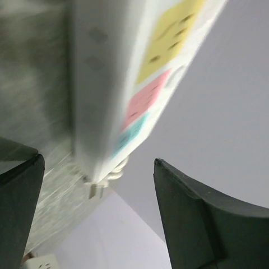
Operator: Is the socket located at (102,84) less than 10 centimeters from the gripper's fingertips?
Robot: yes
